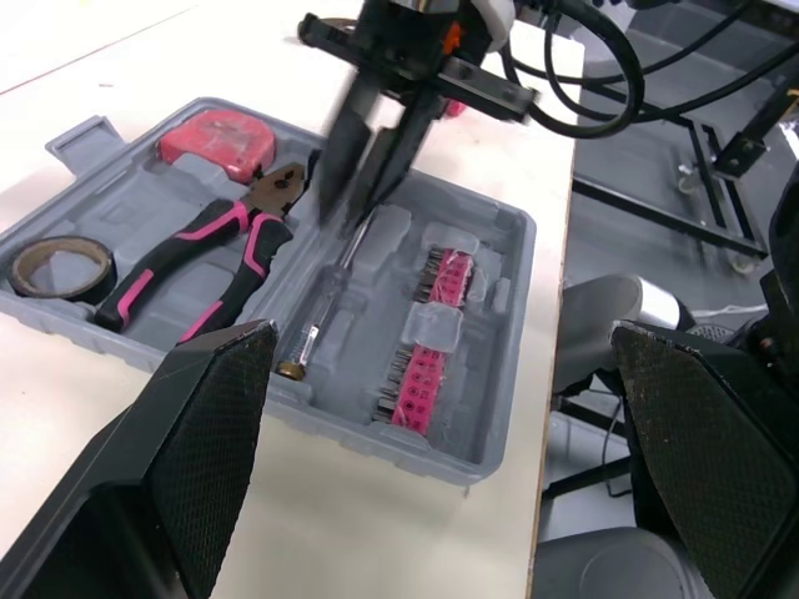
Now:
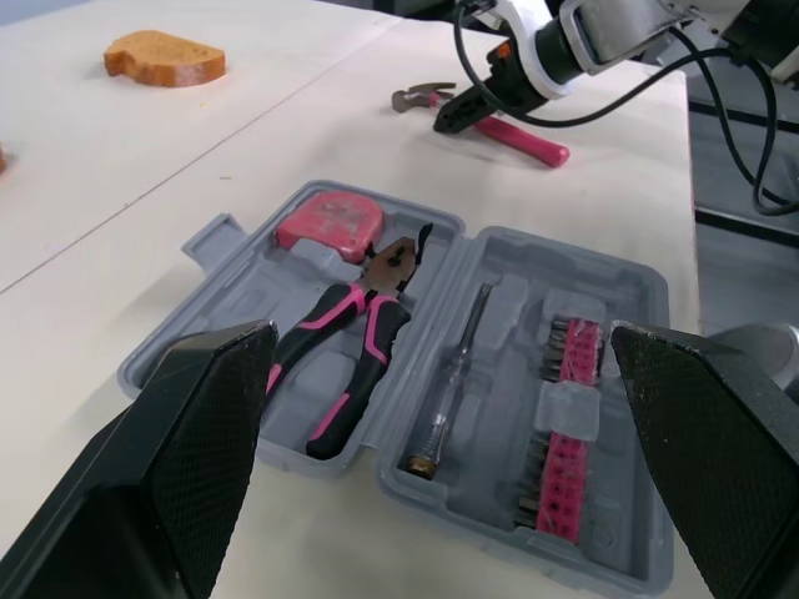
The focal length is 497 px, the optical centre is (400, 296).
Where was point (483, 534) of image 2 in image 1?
[340, 426]
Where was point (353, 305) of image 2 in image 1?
[235, 220]
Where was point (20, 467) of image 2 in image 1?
out of view
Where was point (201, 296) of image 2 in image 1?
[68, 199]
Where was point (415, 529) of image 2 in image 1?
[278, 425]
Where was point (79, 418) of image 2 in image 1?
out of view
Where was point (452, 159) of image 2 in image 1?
hidden
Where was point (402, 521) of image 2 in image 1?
[266, 417]
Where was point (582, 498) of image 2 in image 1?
[435, 399]
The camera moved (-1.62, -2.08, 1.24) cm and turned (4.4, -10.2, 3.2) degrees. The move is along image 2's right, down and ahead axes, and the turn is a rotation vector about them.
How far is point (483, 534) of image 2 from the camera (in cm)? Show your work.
Match in image 1: (340, 426)
Lens distortion: small
With the camera's turn undone = (340, 426) rotated by (-4.4, 10.2, -3.2) degrees = (437, 468)
Shift in y = 468 - 534 = -66 px
Pixels from centre = 468 - 296 = 172 px
Depth = (focal length * move down - pixels from centre * move ahead) / shift = (497 * (-2.08) - 172 * 1.24) / (-66) = (-1033.76 - 213.28) / (-66) = -1247.04 / (-66) = 18.9 cm
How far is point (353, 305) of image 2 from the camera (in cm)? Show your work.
Match in image 1: (235, 220)
Lens distortion: small
With the camera's turn undone = (235, 220) rotated by (-4.4, 10.2, -3.2) degrees = (327, 268)
Shift in y = 268 - 305 = -37 px
Pixels from centre = 268 - 296 = -28 px
Depth = (focal length * move down - pixels from centre * move ahead) / shift = (497 * (-2.08) - (-28) * 1.24) / (-37) = (-1033.76 - (-34.72)) / (-37) = -999.04 / (-37) = 27.0 cm
